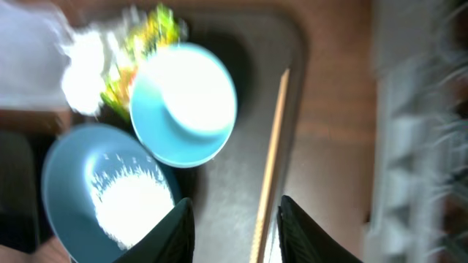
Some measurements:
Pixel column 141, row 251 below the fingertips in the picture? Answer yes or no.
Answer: Yes
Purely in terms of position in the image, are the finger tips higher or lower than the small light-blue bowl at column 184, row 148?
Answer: Lower
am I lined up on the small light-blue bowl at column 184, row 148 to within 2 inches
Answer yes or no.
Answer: No
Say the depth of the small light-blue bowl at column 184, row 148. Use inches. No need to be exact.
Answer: 11 inches
